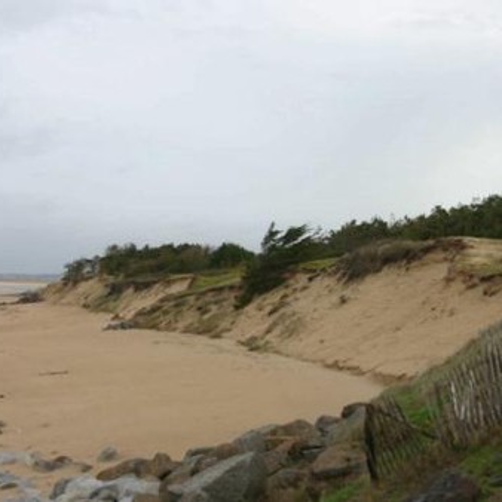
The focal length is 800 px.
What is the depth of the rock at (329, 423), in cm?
1047.7
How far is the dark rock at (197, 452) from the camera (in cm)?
1021.1
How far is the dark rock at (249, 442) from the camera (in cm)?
958.2
